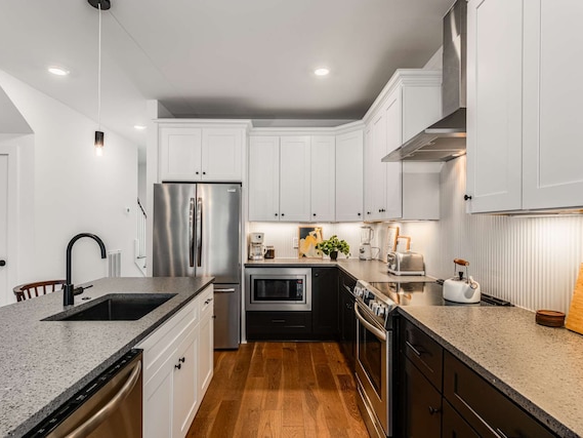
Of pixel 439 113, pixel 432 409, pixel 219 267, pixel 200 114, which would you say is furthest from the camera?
pixel 200 114

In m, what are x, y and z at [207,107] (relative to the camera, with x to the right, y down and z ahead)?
(-1.01, -1.34, 4.21)

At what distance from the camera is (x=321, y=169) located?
13.9ft

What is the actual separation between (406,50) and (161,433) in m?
3.01

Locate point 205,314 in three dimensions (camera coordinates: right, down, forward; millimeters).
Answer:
(-638, 706, 2603)

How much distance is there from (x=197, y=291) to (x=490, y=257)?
184cm

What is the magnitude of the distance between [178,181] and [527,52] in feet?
11.2

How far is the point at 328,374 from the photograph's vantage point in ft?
10.3

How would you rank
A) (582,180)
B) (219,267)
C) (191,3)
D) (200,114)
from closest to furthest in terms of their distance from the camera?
(582,180) < (191,3) < (219,267) < (200,114)

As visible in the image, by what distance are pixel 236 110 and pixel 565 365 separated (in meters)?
4.03

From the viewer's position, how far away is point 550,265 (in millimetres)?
1619

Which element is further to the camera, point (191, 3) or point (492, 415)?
point (191, 3)

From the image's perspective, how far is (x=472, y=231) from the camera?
2297mm

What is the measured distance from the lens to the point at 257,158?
13.9ft

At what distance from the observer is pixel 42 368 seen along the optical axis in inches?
40.4

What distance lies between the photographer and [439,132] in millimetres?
1836

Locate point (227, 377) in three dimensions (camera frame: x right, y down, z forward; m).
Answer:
(-0.56, 1.39, 3.08)

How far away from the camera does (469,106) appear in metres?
1.71

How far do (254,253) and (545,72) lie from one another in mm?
3500

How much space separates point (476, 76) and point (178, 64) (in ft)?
7.91

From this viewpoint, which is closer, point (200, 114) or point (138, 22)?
point (138, 22)

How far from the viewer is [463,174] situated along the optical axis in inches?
95.0

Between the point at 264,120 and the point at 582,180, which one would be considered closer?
the point at 582,180
